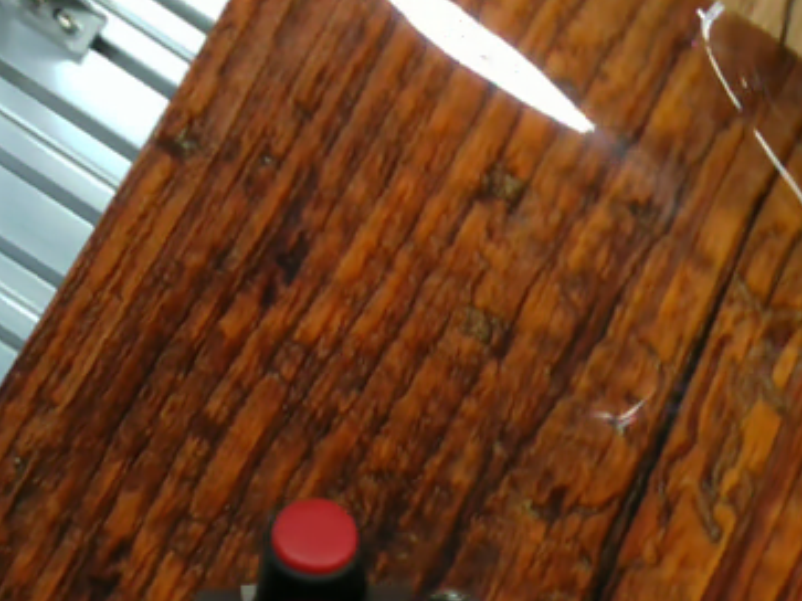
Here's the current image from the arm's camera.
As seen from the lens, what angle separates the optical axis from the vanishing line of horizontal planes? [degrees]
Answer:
82
